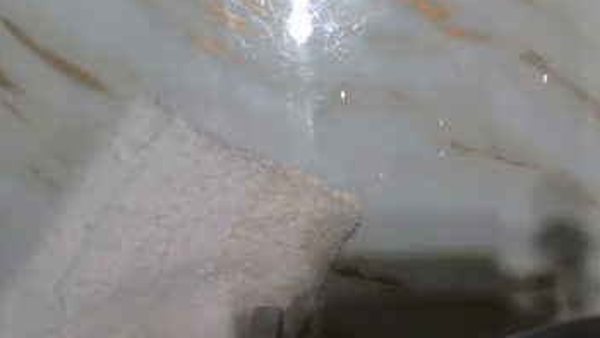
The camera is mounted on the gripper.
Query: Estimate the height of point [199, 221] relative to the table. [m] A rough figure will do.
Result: roughly 0.07 m
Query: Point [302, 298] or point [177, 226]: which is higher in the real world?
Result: point [177, 226]
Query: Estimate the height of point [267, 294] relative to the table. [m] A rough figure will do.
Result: roughly 0.05 m
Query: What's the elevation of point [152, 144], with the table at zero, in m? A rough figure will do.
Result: roughly 0.08 m
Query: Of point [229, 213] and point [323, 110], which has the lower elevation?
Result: point [323, 110]
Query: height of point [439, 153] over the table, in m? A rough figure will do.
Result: roughly 0.00 m
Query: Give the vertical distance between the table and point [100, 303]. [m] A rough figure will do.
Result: roughly 0.07 m
